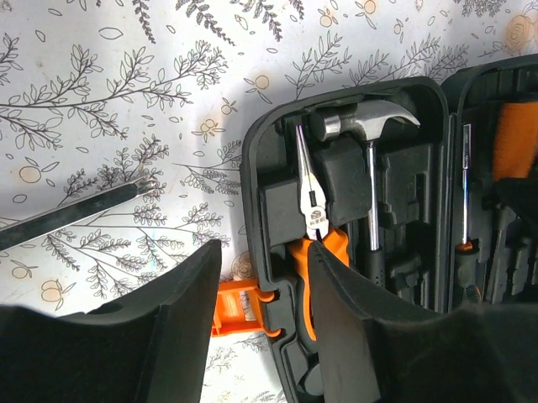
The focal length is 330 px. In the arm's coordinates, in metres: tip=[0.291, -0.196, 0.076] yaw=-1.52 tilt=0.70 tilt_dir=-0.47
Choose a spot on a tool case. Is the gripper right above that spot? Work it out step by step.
Tool case: pixel (419, 159)
Where the gripper would land: (223, 208)
Error right in the picture ≈ 0.130 m
Error up in the picture ≈ 0.028 m
Picture right, in the arm's axes = (cos(yaw), sin(yaw)) = (cos(-1.52), sin(-1.52)) = (0.051, -0.999)
Picture up, in the arm's axes = (-sin(yaw), cos(yaw)) = (0.999, 0.051)
Move = error right * picture right + error up * picture up = 0.130 * (0.051, -0.999) + 0.028 * (0.999, 0.051) = (0.035, -0.128) m
New position = tip + move = (0.291, -0.196) + (0.035, -0.128) = (0.326, -0.324) m
Length of the move = sqrt(0.035^2 + (-0.128)^2) = 0.133 m
Lined up (within 0.02 m)? 0.133 >= 0.02, so no
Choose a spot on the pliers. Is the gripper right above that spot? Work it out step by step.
Pliers: pixel (313, 201)
Where the gripper would land: (223, 208)
Error right in the picture ≈ 0.049 m
Error up in the picture ≈ 0.006 m
Picture right, in the arm's axes = (cos(yaw), sin(yaw)) = (cos(-1.52), sin(-1.52)) = (0.051, -0.999)
Picture up, in the arm's axes = (-sin(yaw), cos(yaw)) = (0.999, 0.051)
Move = error right * picture right + error up * picture up = 0.049 * (0.051, -0.999) + 0.006 * (0.999, 0.051) = (0.008, -0.049) m
New position = tip + move = (0.291, -0.196) + (0.008, -0.049) = (0.299, -0.245) m
Length of the move = sqrt(0.008^2 + (-0.049)^2) = 0.050 m
Lined up (within 0.02 m)? 0.050 >= 0.02, so no
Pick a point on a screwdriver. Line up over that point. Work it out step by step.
Screwdriver: pixel (466, 289)
Where the gripper would land: (223, 208)
Error right in the picture ≈ 0.196 m
Error up in the picture ≈ -0.084 m
Picture right, in the arm's axes = (cos(yaw), sin(yaw)) = (cos(-1.52), sin(-1.52)) = (0.051, -0.999)
Picture up, in the arm's axes = (-sin(yaw), cos(yaw)) = (0.999, 0.051)
Move = error right * picture right + error up * picture up = 0.196 * (0.051, -0.999) + (-0.084) * (0.999, 0.051) = (-0.074, -0.200) m
New position = tip + move = (0.291, -0.196) + (-0.074, -0.200) = (0.217, -0.396) m
Length of the move = sqrt((-0.074)^2 + (-0.200)^2) = 0.213 m
Lined up to begin with (within 0.02 m)? 0.213 >= 0.02, so no
